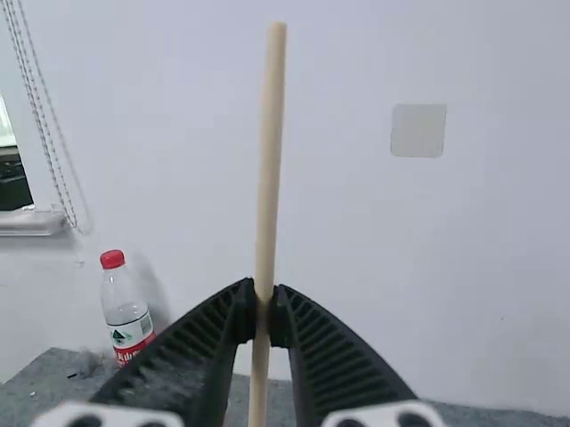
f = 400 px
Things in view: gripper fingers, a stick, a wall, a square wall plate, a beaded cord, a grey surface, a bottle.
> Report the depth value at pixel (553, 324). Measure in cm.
45.7 centimetres.
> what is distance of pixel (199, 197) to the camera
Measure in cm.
53.4 centimetres.
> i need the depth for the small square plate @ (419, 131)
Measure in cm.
42.7 centimetres.
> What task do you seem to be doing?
I seem to be gripping a thin stick and holding it upright.
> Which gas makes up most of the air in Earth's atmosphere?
Nitrogen gas
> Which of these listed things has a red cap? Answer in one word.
Bottle
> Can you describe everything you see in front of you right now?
I see my two black ribbed fingers closed around a pale, upright stick in front of a plain white wall. A clear bottle with a red cap stands on a grey surface to the left, near a hanging beaded cord and the edge of a window. A light grey square plate is fixed to the wall on the right.
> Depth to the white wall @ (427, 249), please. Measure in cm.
47.1 centimetres.
